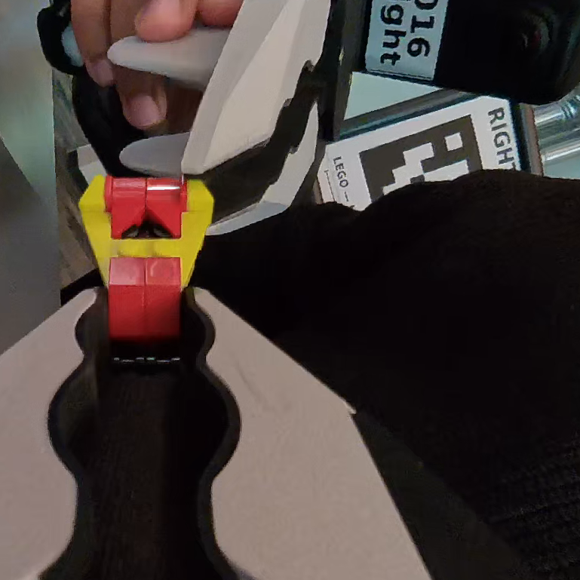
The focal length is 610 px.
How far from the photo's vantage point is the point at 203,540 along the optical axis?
7.2cm

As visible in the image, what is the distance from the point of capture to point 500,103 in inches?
36.53

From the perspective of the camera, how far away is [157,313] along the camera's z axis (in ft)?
0.424

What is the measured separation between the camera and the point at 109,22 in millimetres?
230

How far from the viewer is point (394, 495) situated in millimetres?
83

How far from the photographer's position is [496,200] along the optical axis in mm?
352
